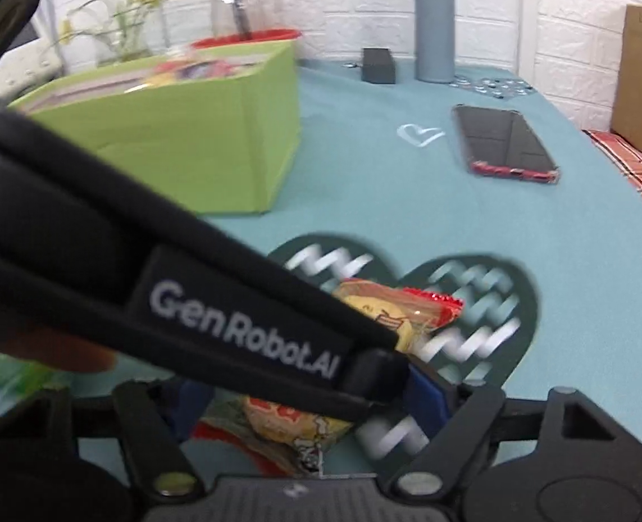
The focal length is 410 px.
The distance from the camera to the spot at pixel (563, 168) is 0.310 meters.
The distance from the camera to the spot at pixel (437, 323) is 0.176 meters.
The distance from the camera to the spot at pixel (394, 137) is 0.367 meters.
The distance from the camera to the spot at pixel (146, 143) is 0.242 meters.
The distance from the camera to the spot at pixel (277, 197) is 0.289 meters.
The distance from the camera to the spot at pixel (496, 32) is 0.617 meters.
